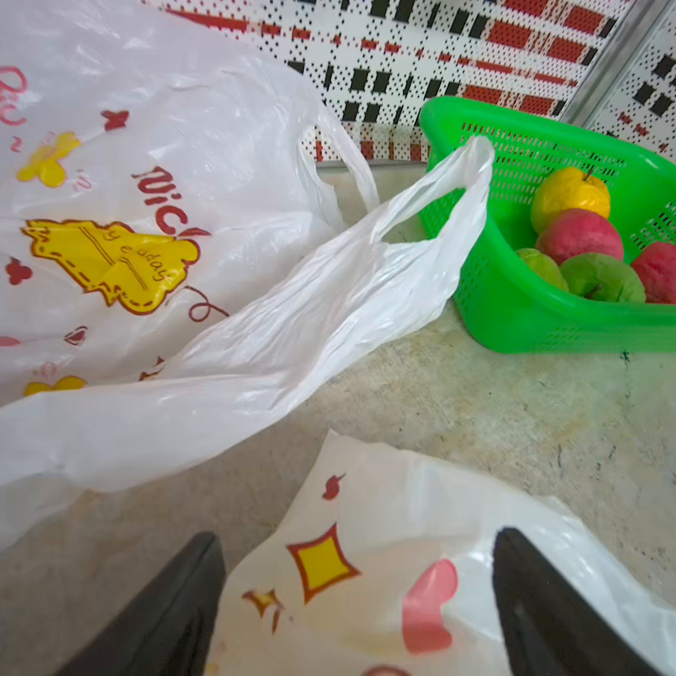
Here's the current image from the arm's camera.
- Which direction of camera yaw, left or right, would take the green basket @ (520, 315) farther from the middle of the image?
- left
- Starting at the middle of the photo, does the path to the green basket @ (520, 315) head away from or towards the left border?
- away from
